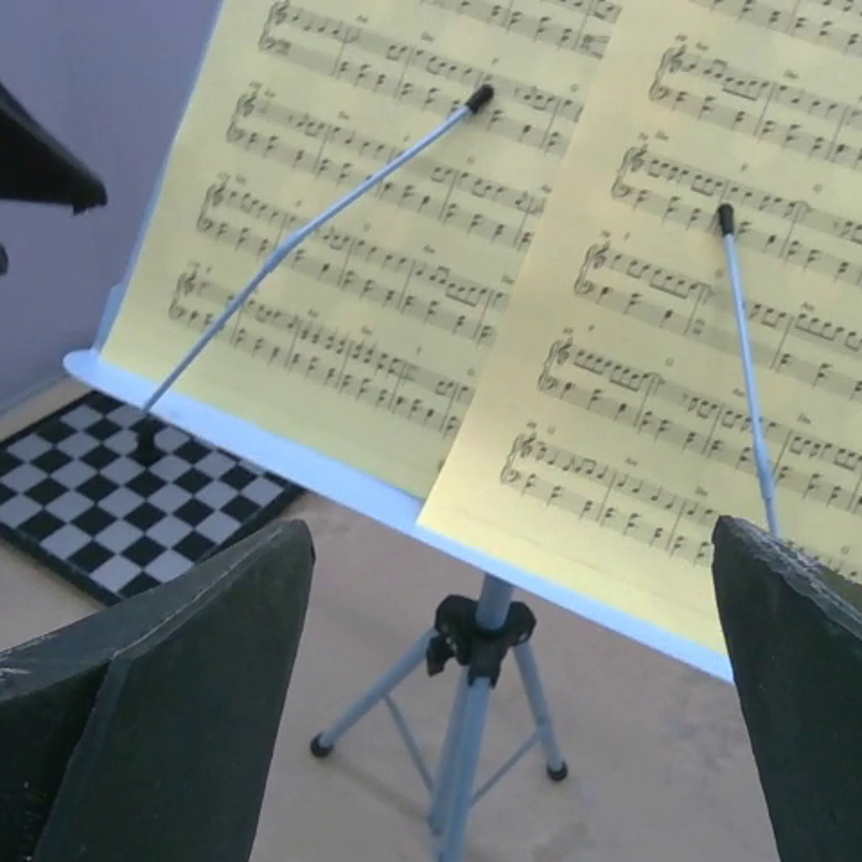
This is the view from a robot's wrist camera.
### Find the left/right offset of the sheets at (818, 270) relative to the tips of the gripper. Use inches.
4.7 inches right

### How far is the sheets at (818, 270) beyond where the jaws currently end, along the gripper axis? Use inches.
6.7 inches

